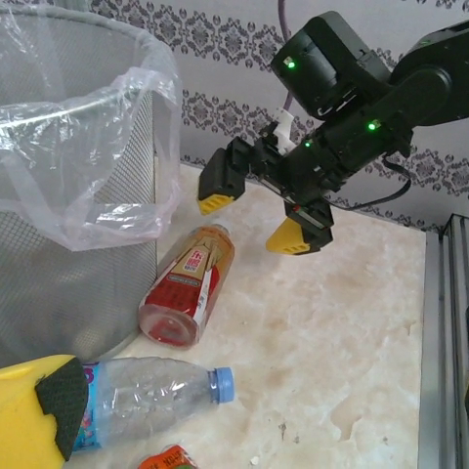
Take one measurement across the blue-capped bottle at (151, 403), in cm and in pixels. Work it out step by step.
True size: about 6.4 cm
Endpoints: (142, 357), (157, 432)
Size in the image = sqrt((157 - 142)^2 + (432 - 357)^2) = 76 px
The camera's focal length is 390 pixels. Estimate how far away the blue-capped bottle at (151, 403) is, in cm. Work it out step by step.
Depth = focal length * true size / size in the image = 390 * 6.4 / 76 = 32.8 cm
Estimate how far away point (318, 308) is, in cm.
48.5
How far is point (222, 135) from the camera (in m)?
0.736
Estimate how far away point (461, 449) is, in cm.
37.4
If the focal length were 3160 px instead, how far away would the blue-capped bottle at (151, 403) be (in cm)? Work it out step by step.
Depth = focal length * true size / size in the image = 3160 * 6.4 / 76 = 266.1 cm
